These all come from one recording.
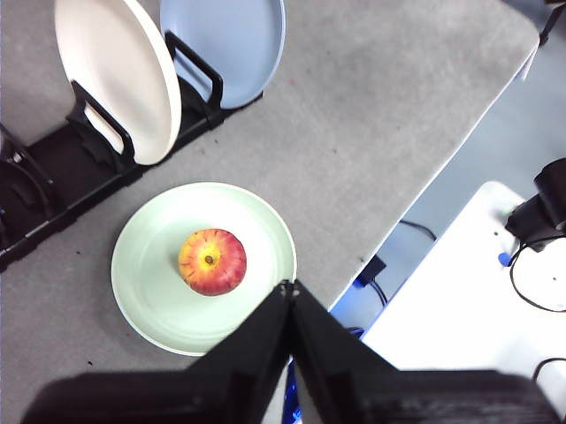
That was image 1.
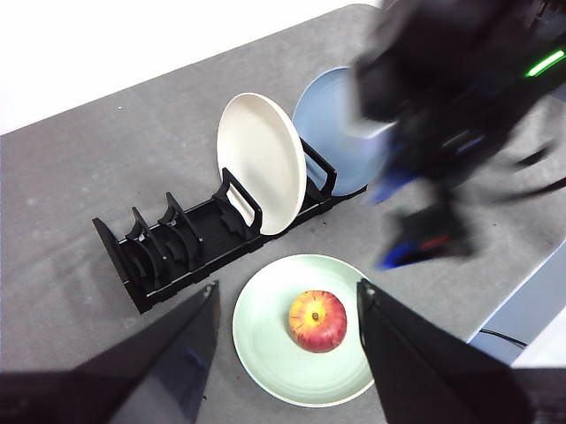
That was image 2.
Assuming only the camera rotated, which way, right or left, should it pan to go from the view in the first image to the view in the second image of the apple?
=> left
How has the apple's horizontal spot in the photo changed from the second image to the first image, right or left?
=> left
